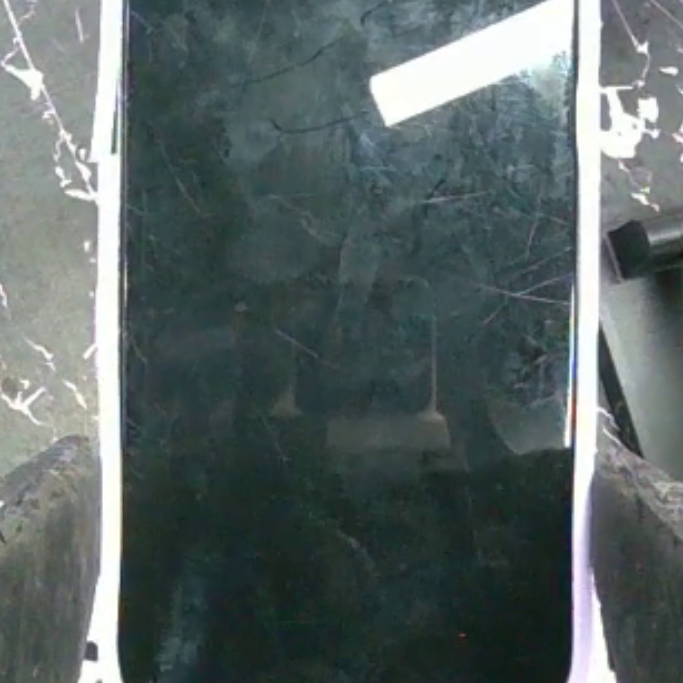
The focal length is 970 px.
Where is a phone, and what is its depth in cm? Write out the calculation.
Pixel: (343, 141)
Opposite edges: (102, 275), (596, 278)
Apparent size = √((596 − 102)² + (278 − 275)²) = 494 px
True size ≈ 7.3 cm
Depth = focal length × true size / apparent size = 970 × 7.3 / 494 = 14.3 cm
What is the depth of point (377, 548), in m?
0.144
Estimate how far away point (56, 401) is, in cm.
24.5
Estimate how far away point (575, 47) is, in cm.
14.2
